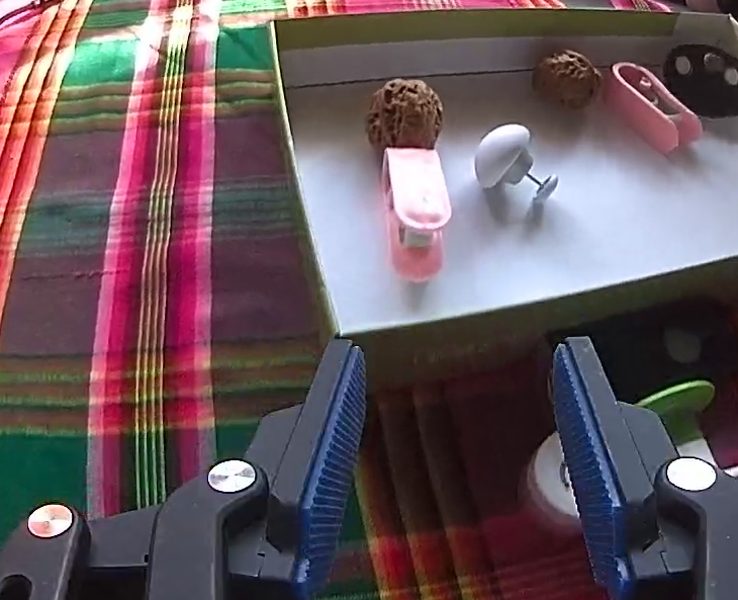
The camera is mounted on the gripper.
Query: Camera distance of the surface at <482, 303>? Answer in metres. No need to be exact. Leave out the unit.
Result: 0.20
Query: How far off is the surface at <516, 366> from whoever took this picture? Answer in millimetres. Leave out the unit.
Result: 188
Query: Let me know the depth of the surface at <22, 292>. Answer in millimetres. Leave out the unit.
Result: 192
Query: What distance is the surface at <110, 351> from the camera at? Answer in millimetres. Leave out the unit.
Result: 183
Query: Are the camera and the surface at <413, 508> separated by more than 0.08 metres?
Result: yes
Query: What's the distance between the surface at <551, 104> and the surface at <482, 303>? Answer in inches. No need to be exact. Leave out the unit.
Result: 4
